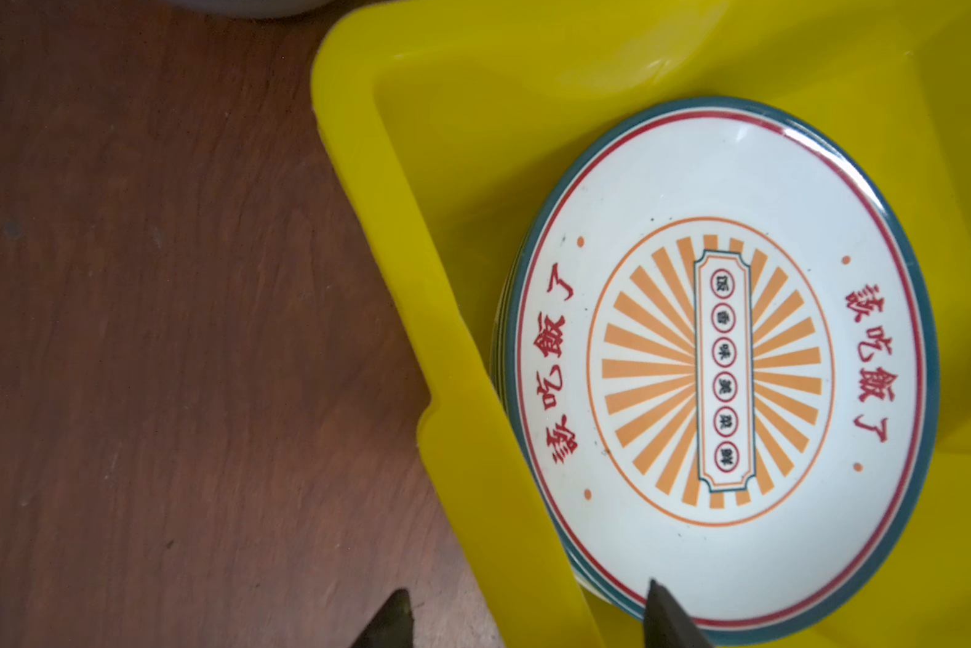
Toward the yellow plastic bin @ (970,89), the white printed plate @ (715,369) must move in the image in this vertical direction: up.
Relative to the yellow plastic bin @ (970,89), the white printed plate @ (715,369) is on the left in the image.
